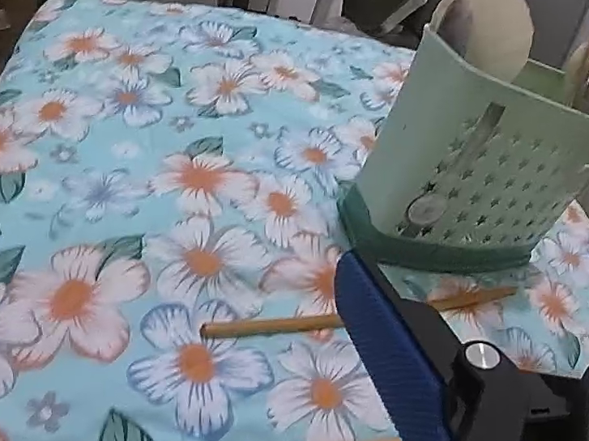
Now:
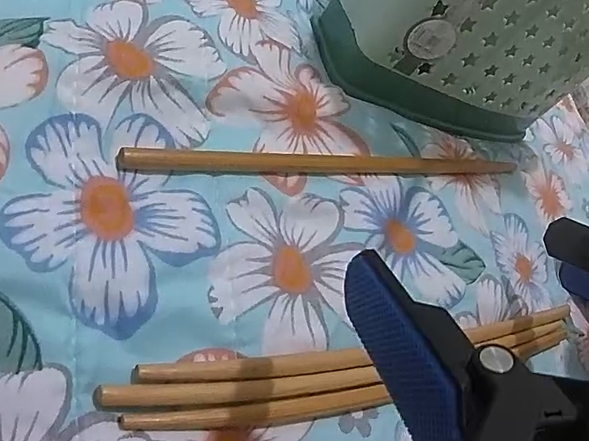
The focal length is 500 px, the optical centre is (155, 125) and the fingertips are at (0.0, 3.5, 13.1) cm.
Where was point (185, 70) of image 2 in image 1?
[243, 265]
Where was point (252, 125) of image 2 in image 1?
[293, 297]
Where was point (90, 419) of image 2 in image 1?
out of view
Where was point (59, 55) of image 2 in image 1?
[156, 263]
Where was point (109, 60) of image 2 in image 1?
[190, 264]
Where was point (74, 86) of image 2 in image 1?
[168, 284]
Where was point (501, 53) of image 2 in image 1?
[486, 206]
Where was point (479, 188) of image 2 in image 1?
[481, 314]
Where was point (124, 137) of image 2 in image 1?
[204, 315]
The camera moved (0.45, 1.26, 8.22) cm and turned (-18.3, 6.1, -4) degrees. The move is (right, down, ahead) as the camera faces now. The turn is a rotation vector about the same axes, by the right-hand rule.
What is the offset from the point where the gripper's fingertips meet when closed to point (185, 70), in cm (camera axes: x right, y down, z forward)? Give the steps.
In image 1: (243, 265)
Lens distortion: too large to triangulate
Depth: about 18.7 cm
Right of the camera = (x - centre x) * depth / focal length = (185 - 155) * 18.7 / 500 = 1.1 cm
Down from the camera = (y - centre y) * depth / focal length = (70 - 125) * 18.7 / 500 = -2.1 cm
Offset = (right, down, depth) - fingertips = (1.1, -2.1, 18.7) - (0.0, 3.5, 13.1) = (1.1, -5.6, 5.6) cm
Between the fingers? no
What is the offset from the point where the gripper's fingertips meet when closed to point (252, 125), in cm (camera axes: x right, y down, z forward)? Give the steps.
In image 1: (293, 297)
Lens distortion: too large to triangulate
Depth: about 19.0 cm
Right of the camera = (x - centre x) * depth / focal length = (252 - 155) * 19.0 / 500 = 3.7 cm
Down from the camera = (y - centre y) * depth / focal length = (125 - 125) * 19.0 / 500 = 0.0 cm
Offset = (right, down, depth) - fingertips = (3.7, 0.0, 19.0) - (0.0, 3.5, 13.1) = (3.7, -3.5, 5.9) cm
Between the fingers? no
